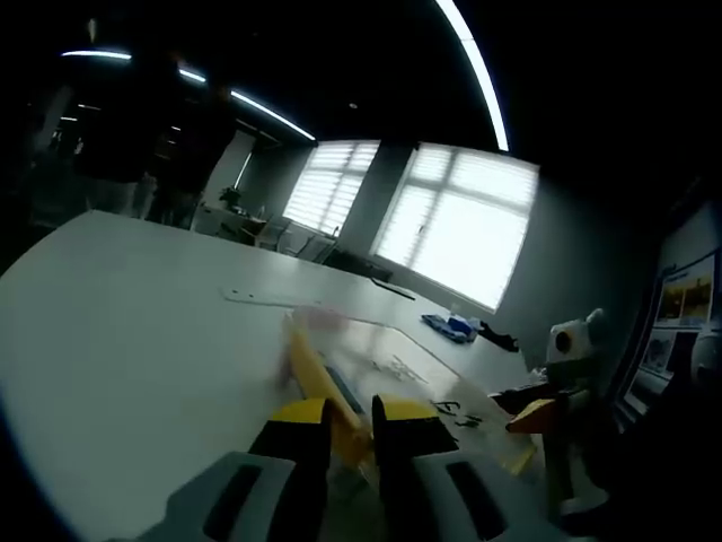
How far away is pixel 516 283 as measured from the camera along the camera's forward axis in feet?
6.661

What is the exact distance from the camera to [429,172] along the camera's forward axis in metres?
2.820

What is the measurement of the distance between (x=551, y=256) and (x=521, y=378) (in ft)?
6.220

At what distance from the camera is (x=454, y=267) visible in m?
2.499

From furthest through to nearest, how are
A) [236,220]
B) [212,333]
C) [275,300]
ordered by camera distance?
[236,220]
[275,300]
[212,333]

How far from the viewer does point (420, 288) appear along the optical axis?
271.0 cm

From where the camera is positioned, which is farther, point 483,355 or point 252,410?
point 483,355

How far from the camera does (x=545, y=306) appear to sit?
1794 mm

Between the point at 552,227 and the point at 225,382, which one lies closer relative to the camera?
the point at 225,382

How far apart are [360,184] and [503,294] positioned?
2.618 m

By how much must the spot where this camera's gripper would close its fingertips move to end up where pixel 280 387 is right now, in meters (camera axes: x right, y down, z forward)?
(-0.083, 0.062, 0.113)

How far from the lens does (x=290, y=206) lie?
15.282 ft

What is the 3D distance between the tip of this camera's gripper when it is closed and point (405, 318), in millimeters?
759

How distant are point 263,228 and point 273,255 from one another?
1.919 meters

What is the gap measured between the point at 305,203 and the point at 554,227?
4094 millimetres

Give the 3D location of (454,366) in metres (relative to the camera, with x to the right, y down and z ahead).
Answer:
(0.243, 0.202, 0.543)

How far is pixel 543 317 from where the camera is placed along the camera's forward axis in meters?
1.793

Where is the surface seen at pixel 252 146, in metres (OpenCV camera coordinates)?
(-2.906, -3.853, 5.311)

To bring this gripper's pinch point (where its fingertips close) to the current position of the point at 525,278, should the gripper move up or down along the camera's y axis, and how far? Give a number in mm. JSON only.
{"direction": "up", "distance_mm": 127}

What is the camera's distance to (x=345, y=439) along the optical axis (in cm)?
10.4

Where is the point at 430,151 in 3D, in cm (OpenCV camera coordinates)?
(101.3, -185.8, 282.9)

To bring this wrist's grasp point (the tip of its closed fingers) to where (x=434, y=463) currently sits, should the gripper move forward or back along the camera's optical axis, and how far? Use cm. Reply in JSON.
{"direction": "back", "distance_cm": 6.8}

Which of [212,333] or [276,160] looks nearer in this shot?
[212,333]

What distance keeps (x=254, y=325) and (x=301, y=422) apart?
0.294 m

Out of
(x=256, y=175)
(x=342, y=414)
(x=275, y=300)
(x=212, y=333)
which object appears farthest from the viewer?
(x=256, y=175)

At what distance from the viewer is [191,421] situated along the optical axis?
0.134 meters

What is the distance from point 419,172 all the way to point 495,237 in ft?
4.600
